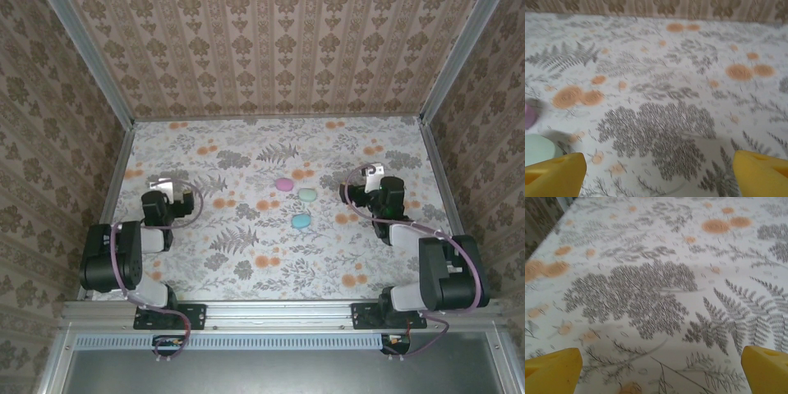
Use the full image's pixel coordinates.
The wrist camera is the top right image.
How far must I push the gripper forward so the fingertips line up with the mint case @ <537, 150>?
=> 6.6 centimetres
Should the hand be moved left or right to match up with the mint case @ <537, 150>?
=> Left
